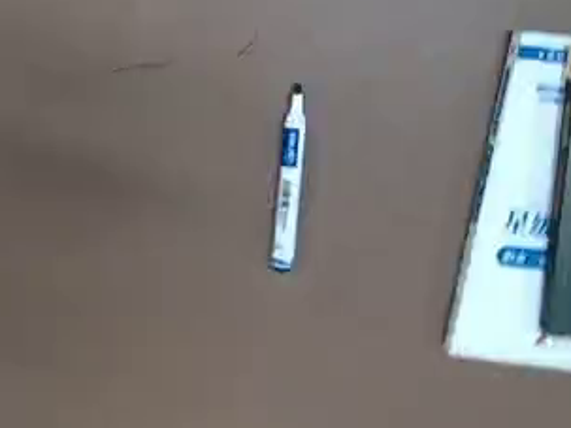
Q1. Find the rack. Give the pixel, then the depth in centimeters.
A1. rack not visible

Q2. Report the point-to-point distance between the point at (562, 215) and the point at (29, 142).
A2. 37.9 centimeters

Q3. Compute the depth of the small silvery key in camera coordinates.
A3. not in this picture

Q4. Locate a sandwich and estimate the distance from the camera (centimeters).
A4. not found

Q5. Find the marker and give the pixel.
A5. (287, 202)

